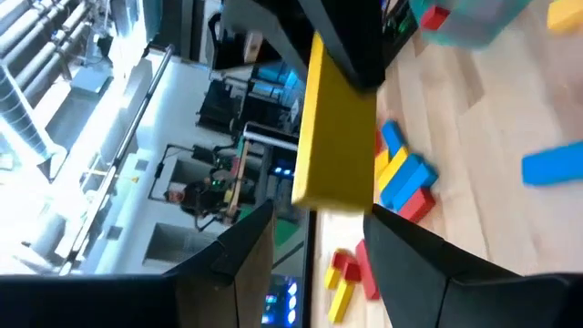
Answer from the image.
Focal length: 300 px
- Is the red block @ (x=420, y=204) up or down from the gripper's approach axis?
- down
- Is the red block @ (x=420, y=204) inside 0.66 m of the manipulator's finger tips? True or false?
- true
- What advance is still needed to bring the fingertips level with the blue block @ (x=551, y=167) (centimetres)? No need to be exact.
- 12 cm
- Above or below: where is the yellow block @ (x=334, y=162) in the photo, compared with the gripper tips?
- above
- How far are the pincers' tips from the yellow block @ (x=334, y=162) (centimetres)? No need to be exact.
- 2 cm
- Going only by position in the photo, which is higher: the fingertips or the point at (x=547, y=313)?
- the fingertips
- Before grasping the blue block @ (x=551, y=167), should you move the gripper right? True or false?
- true
